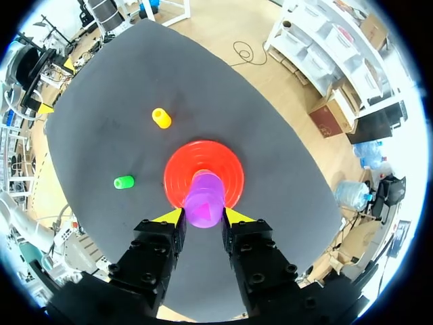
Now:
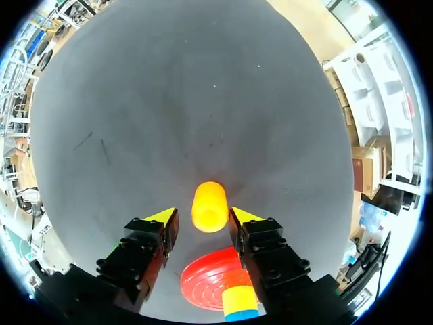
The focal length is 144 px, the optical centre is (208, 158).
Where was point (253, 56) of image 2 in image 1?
[170, 67]
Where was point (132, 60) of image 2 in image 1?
[122, 87]
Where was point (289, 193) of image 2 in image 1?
[202, 110]
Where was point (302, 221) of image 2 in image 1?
[220, 122]
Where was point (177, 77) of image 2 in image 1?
[143, 87]
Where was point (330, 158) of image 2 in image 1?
[222, 88]
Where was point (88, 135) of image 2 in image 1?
[106, 125]
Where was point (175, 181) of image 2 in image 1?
[150, 123]
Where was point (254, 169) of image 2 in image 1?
[180, 106]
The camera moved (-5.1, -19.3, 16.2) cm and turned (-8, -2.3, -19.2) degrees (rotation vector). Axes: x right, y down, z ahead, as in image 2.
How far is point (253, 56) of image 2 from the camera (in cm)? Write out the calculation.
Match in image 1: (170, 67)
Lens distortion: too large to triangulate
Estimated depth ≈ 13.2 cm
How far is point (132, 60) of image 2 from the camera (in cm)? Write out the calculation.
Match in image 1: (122, 87)
Lens distortion: too large to triangulate
Estimated depth ≈ 13.8 cm
